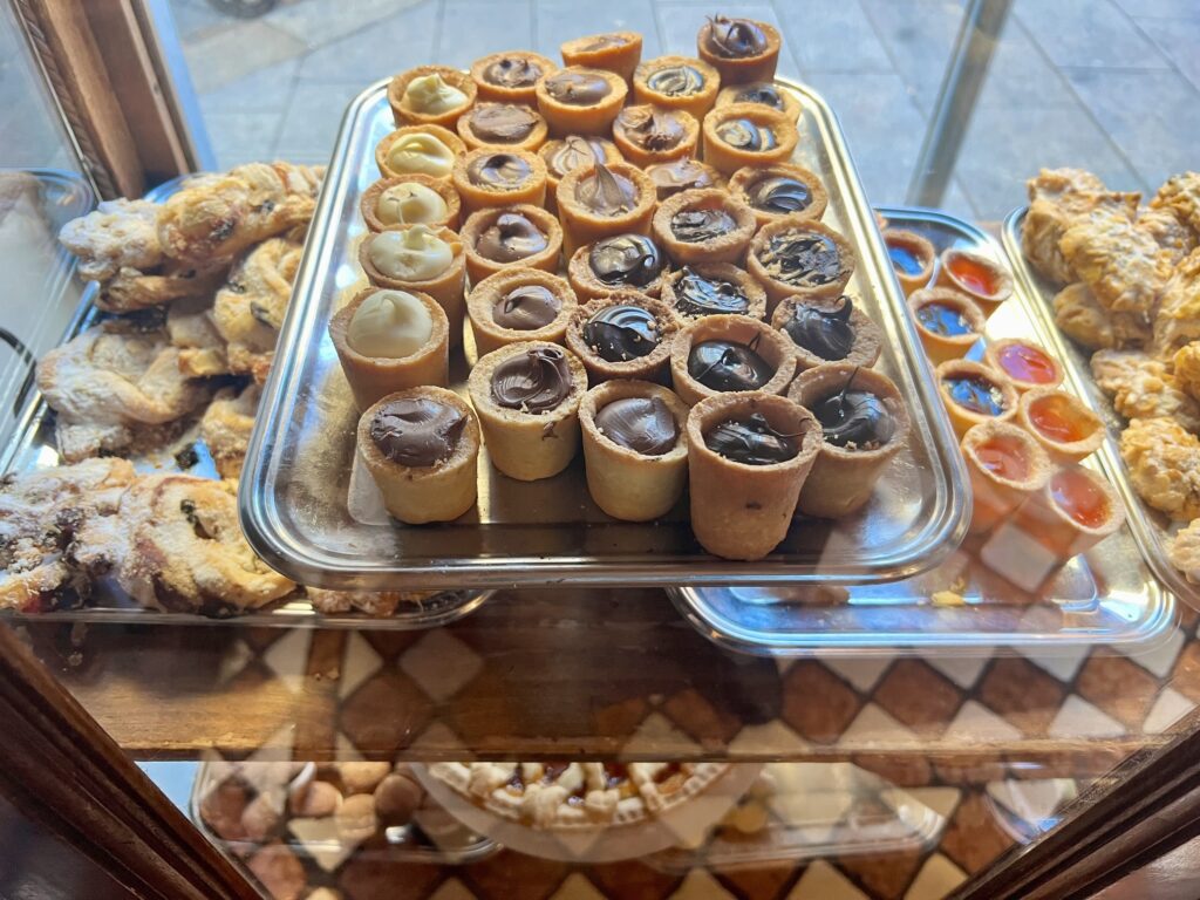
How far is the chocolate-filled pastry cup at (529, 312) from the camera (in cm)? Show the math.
Edges: (466, 304), (577, 304)
Real size: about 4.7 cm
Apparent size = 577 - 466 = 111 px
Focal length: about 900 px
Distance from the camera = focal length * real size / apparent size = 900 * 4.7 / 111 = 38.1 cm
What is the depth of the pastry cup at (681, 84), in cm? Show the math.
Edges: (634, 72), (717, 95)
Real size: about 4.8 cm
Apparent size = sqrt((717 - 634)^2 + (95 - 72)^2) = 86 px
Distance from the camera = focal length * real size / apparent size = 900 * 4.8 / 86 = 50.2 cm
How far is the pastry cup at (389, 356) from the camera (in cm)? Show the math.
Edges: (368, 288), (368, 408)
Real size: about 4.9 cm
Apparent size = 408 - 288 = 120 px
Distance from the camera = focal length * real size / apparent size = 900 * 4.9 / 120 = 36.8 cm
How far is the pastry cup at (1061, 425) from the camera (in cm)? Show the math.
Edges: (1029, 390), (1092, 454)
Real size: about 4.5 cm
Apparent size = sqrt((1092 - 1029)^2 + (454 - 390)^2) = 90 px
Distance from the camera = focal length * real size / apparent size = 900 * 4.5 / 90 = 45.0 cm
